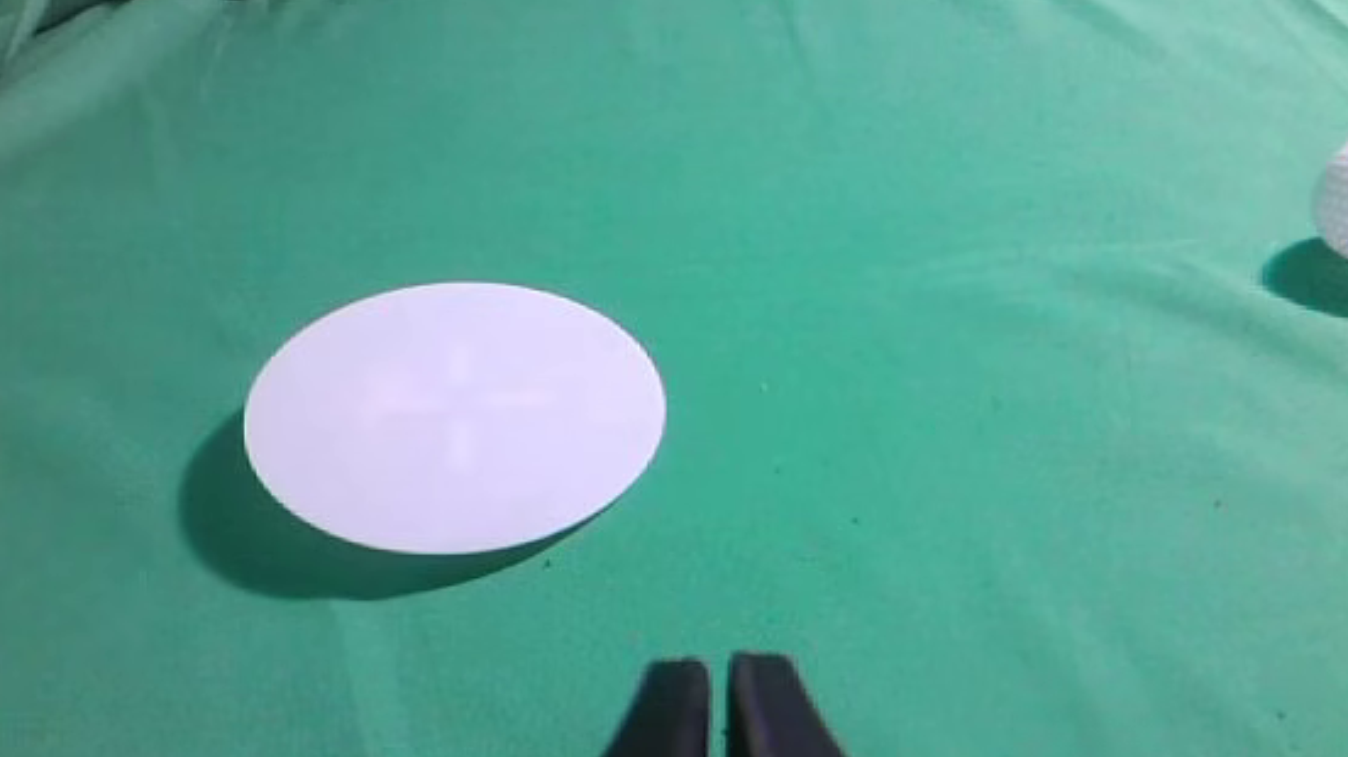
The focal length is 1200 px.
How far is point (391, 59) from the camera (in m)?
0.571
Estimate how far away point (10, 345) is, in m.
0.402
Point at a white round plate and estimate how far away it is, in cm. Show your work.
Pixel: (452, 416)
Edges: (245, 418), (665, 418)
Apparent size = 665 − 245 = 420 px
True size ≈ 11.8 cm
Depth = focal length × true size ÷ apparent size = 1200 × 11.8 ÷ 420 = 33.7 cm
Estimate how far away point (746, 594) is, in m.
0.295
